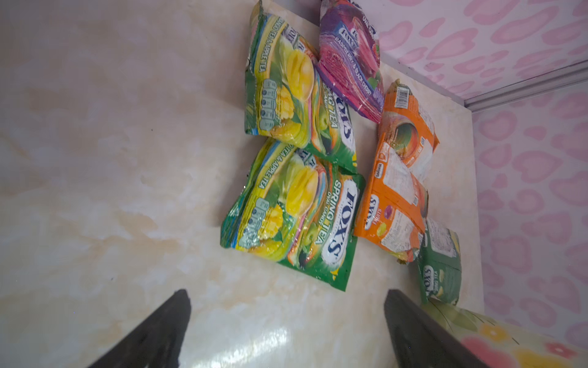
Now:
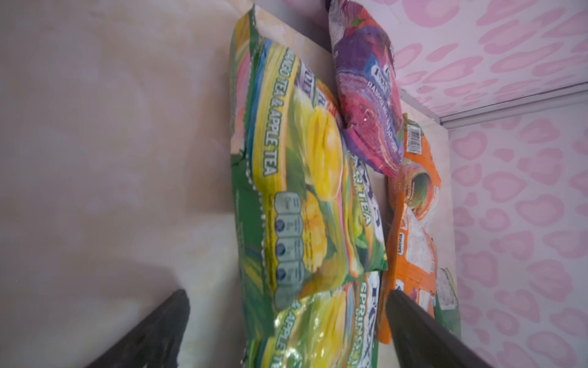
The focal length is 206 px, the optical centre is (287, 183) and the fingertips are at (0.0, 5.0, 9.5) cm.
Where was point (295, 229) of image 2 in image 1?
[271, 95]
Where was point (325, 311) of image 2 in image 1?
[298, 171]
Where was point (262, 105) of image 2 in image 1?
[261, 43]
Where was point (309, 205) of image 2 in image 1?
[282, 91]
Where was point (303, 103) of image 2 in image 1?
[286, 44]
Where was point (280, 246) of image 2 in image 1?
[263, 100]
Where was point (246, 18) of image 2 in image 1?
[258, 4]
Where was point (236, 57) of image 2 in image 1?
[251, 24]
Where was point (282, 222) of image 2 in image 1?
[265, 91]
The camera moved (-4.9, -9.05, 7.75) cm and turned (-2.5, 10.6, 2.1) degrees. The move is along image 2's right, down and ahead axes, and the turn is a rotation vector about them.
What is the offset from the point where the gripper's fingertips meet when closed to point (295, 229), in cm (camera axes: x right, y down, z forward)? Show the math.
In image 1: (271, 95)
Lens distortion: small, but non-square pixels can throw off triangulation
Estimated depth ≈ 8.3 cm
Right of the camera = (x − centre x) × depth ÷ focal length = (295 − 287) × 8.3 ÷ 206 = 0.3 cm
Down from the camera = (y − centre y) × depth ÷ focal length = (229 − 183) × 8.3 ÷ 206 = 1.9 cm
From the fingertips = (right, down, depth) − fingertips = (0.3, 1.9, 8.3) − (0.0, 5.0, 9.5) = (0.3, -3.1, -1.2) cm
Would closing now pinch that exact spot? no
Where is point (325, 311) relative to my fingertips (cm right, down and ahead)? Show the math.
In image 1: (298, 171)
Lens distortion: small
Without the rotation = (298, 171) rotated by (2.5, -10.6, -2.1) degrees = (259, 162)
Parallax in y = 162 − 311 = -149 px
Pixels from centre = 162 − 183 = -21 px
Depth = (focal length × move down − pixels from centre × move ahead) ÷ parallax = (206 × (-9.05) − (-21) × 7.75) ÷ (-149) = (-1864.3 − (-162.75)) ÷ (-149) = -1701.55 ÷ (-149) = 11.4 cm
Right of the camera ≈ 2.1 cm
Down from the camera ≈ 6.6 cm
From the fingertips = (right, down, depth) − fingertips = (2.1, 6.6, 11.4) − (0.0, 5.0, 9.5) = (2.1, 1.6, 1.9) cm
Would closing now pinch that exact spot? no
